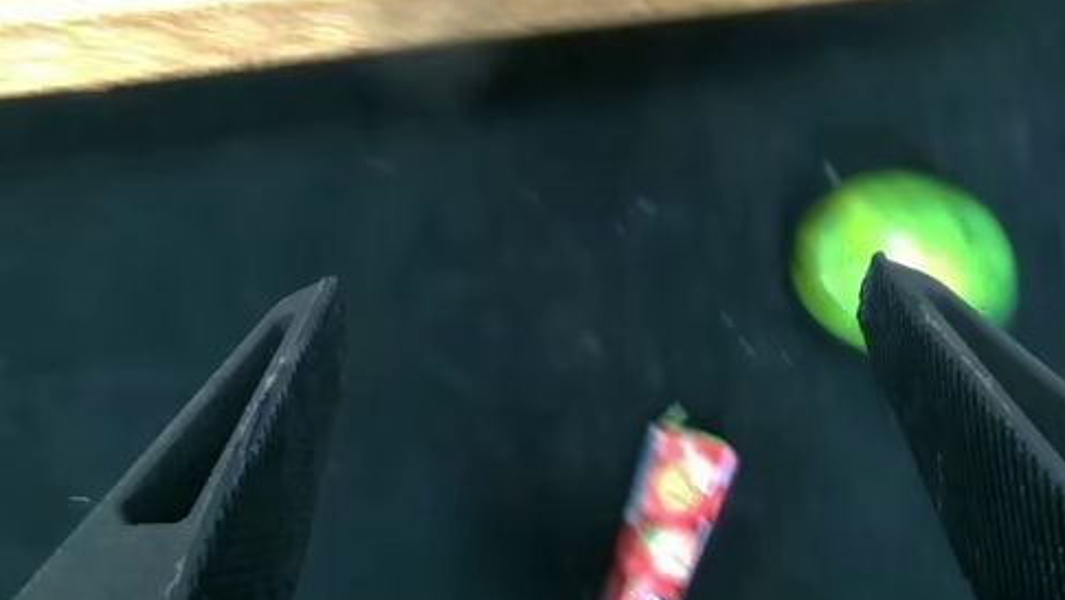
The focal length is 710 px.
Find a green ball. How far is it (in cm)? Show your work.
Location: (894, 212)
Endpoints: (791, 274), (1007, 236)
Span in pixels = sqrt((1007 - 791)^2 + (274 - 236)^2) = 219 px
Physical span ≈ 7.2 cm
Distance from the camera = focal length * physical span / span in pixels = 710 * 7.2 / 219 = 23.3 cm
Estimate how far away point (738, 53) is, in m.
0.271
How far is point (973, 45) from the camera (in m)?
0.289
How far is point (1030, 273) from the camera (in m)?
0.304
